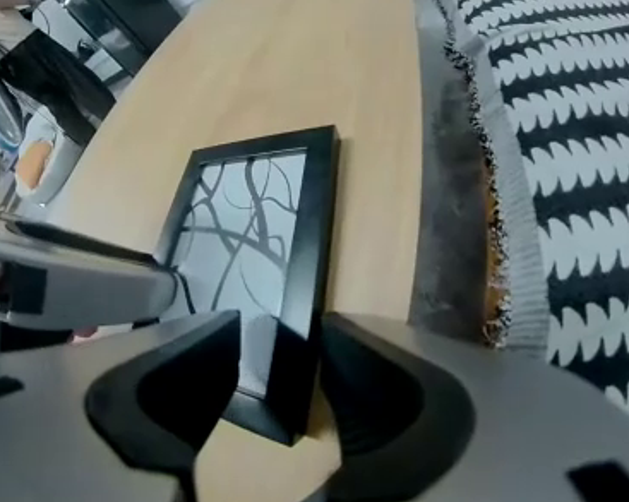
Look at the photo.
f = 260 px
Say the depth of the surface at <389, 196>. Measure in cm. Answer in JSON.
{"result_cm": 13.0}
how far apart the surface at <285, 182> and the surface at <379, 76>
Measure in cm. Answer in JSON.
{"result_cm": 10.3}
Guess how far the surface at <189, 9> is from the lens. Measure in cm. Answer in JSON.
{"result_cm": 99.0}
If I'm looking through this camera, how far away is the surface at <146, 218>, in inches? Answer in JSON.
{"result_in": 7.3}
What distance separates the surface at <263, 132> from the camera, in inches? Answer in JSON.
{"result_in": 6.7}
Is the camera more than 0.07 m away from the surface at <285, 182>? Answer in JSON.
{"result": true}
